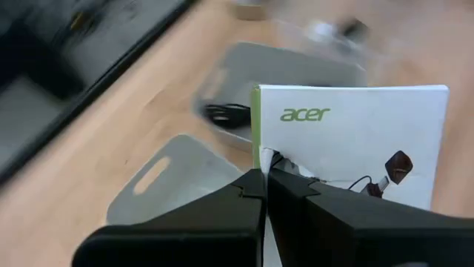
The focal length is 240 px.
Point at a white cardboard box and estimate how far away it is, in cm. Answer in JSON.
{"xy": [338, 129], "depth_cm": 10.8}
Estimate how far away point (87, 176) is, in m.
0.40
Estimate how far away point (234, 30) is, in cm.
49.7
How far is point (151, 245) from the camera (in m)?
0.04
